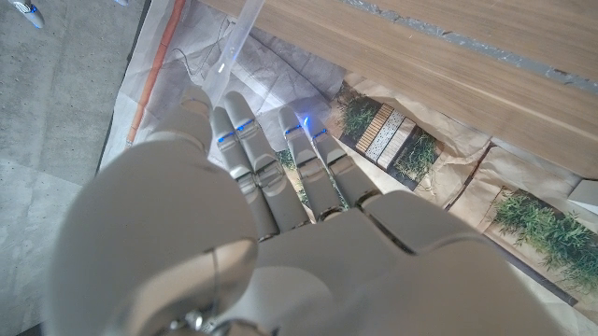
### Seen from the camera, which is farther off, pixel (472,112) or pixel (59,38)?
Pixel (59,38)

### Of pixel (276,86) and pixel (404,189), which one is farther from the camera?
Pixel (276,86)

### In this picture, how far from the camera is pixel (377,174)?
0.504 meters

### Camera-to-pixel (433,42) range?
0.265 meters

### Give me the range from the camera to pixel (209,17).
0.663 meters

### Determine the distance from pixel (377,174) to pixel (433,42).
0.285 meters

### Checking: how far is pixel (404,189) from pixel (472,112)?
0.185 meters

